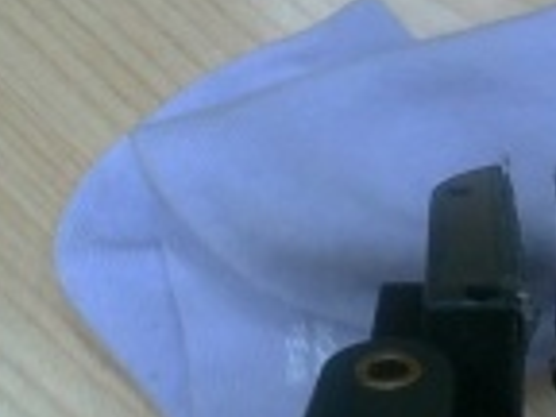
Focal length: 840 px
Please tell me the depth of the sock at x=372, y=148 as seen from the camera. ~4.4 inches.
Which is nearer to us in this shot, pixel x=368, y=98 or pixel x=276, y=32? Pixel x=368, y=98.
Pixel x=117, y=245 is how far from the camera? ~5.7 inches.
